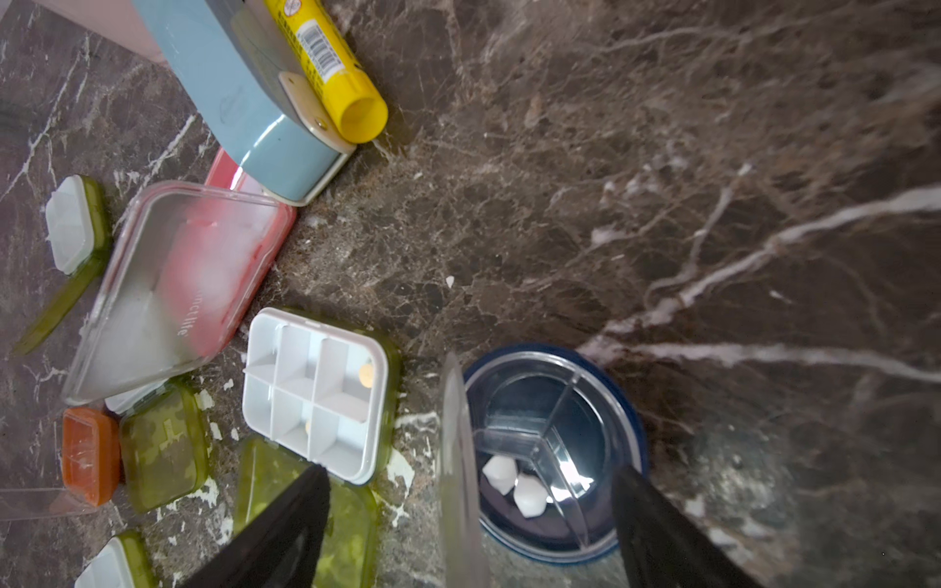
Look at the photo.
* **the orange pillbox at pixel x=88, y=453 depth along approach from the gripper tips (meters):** 0.127
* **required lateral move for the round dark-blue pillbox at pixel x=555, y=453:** right
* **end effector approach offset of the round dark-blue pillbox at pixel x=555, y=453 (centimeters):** 2.3
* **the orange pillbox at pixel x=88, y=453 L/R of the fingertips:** left
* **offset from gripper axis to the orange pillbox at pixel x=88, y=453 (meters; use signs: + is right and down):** [-0.320, 0.148]
